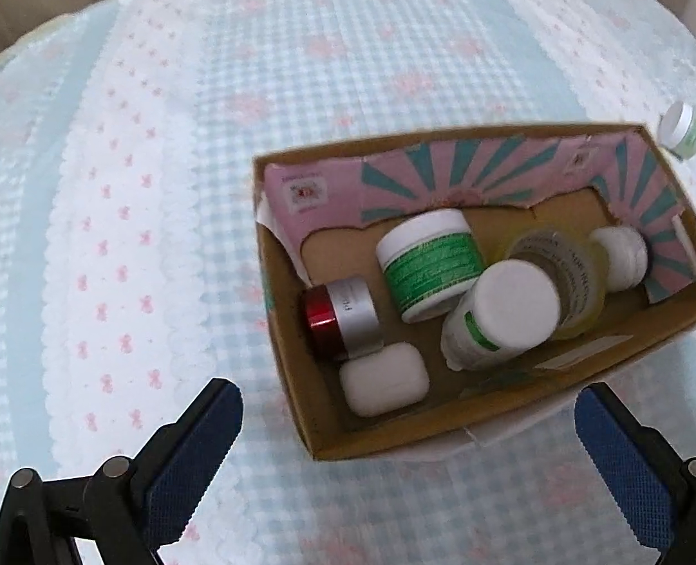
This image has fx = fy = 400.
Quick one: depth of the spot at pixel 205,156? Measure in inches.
13.3 inches.

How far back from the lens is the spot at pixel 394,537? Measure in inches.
9.1 inches.

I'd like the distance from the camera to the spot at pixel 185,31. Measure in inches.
16.4 inches.

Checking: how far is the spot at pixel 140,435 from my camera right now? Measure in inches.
10.0 inches.

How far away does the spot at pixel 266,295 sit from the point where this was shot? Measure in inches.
8.0 inches.

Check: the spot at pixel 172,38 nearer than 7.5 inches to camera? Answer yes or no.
No.

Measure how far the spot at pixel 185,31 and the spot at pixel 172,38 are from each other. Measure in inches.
0.8 inches.

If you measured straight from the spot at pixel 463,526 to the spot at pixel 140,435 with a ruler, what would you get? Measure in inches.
9.6 inches.

